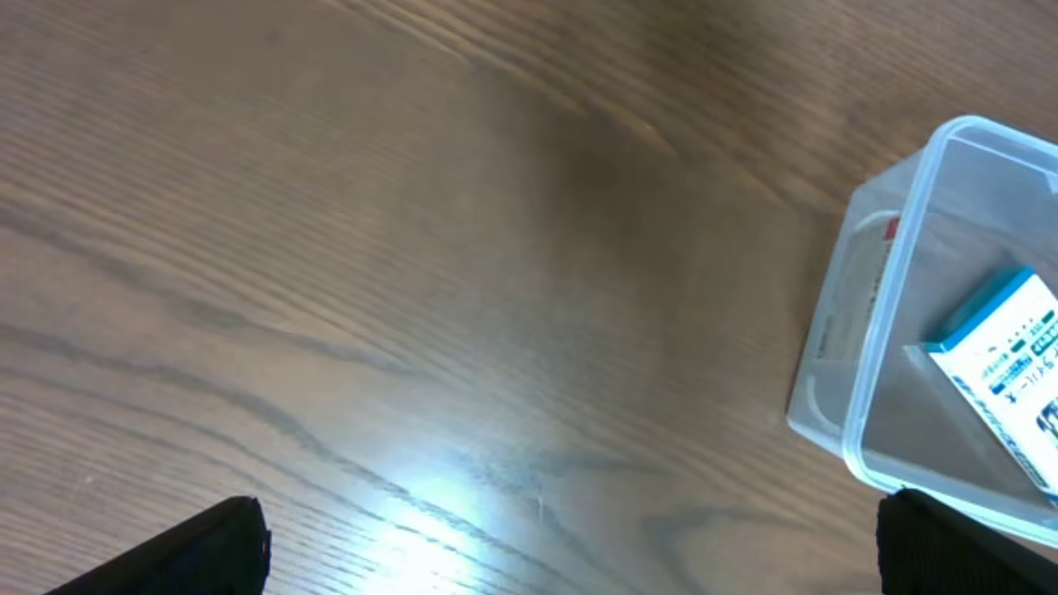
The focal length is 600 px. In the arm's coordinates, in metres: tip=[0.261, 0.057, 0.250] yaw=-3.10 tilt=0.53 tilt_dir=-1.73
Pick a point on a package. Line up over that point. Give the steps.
Package: pixel (1014, 353)
Going straight down, the gripper lands at: (538, 394)
Error right in the image ≈ 0.280 m
Error up in the image ≈ 0.028 m
Image right, in the arm's axes = (cos(yaw), sin(yaw)) = (cos(-3.10), sin(-3.10)) = (-0.999, -0.042)
Image up, in the arm's axes = (-sin(yaw), cos(yaw)) = (0.042, -0.999)
Move = error right · image right + error up · image up = 0.280 · (-0.999, -0.042) + 0.028 · (0.042, -0.999) = (-0.279, -0.040) m
Target = tip + move = (0.261, 0.057) + (-0.279, -0.040) = (-0.018, 0.017) m
Distance to move = √((-0.279)² + (-0.040)²) = 0.282 m
Lined up to begin with (within 0.02 m)? 0.282 ≥ 0.02, so no
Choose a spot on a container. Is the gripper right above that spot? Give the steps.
Container: pixel (998, 201)
Going straight down, the gripper lands at: (538, 394)
Error right in the image ≈ 0.286 m
Error up in the image ≈ 0.124 m
Image right, in the arm's axes = (cos(yaw), sin(yaw)) = (cos(-3.10), sin(-3.10)) = (-0.999, -0.042)
Image up, in the arm's axes = (-sin(yaw), cos(yaw)) = (0.042, -0.999)
Move = error right · image right + error up · image up = 0.286 · (-0.999, -0.042) + 0.124 · (0.042, -0.999) = (-0.281, -0.136) m
Target = tip + move = (0.261, 0.057) + (-0.281, -0.136) = (-0.020, -0.079) m
Distance to move = √((-0.281)² + (-0.136)²) = 0.312 m
Lined up (within 0.02 m)? 0.312 ≥ 0.02, so no
